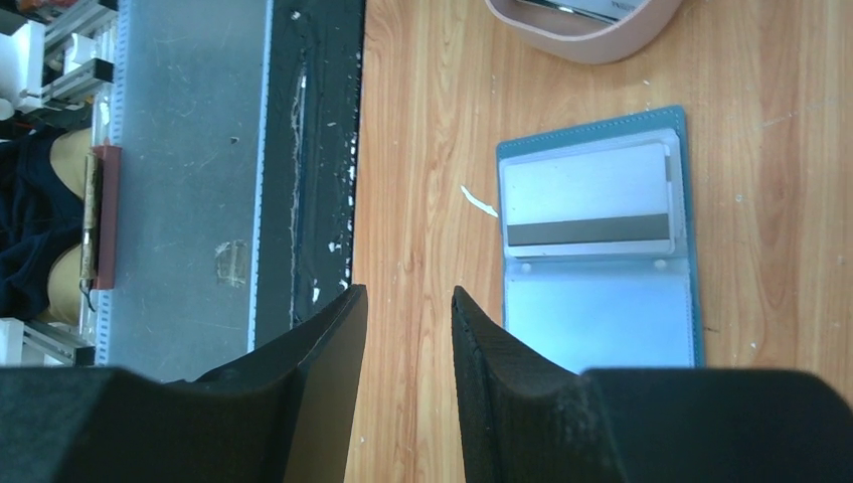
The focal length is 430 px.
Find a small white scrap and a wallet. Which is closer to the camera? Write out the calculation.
Small white scrap: pixel (478, 203), depth ≈ 28.6 cm
Wallet: pixel (603, 311), depth ≈ 22.8 cm
Depths: 22.8 < 28.6
Closer: wallet
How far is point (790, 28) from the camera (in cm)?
19.7
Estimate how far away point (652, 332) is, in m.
0.214
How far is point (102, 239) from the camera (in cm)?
58.7
